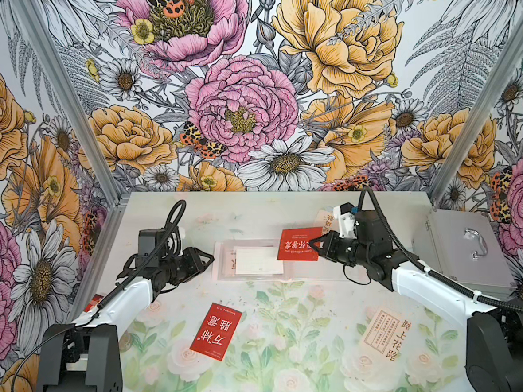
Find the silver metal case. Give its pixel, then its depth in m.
(471, 246), 0.914 m
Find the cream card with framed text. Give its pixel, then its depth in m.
(387, 331), 0.908 m
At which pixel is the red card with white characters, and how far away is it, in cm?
(214, 337), 90.0 cm
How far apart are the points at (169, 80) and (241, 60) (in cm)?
21.3
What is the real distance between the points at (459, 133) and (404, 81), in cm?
28.6
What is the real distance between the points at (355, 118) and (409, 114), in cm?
16.4
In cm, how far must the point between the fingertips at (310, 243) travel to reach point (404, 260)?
28.4
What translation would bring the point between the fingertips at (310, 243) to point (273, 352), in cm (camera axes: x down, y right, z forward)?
28.4, -9.9, -1.1
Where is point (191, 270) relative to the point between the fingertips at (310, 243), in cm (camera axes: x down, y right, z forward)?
6.2, -29.7, -8.1
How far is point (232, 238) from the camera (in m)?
1.117
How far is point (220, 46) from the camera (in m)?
0.880
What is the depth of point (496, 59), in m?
0.907
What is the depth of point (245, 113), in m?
1.026
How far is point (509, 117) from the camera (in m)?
0.912
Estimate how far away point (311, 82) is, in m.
0.956
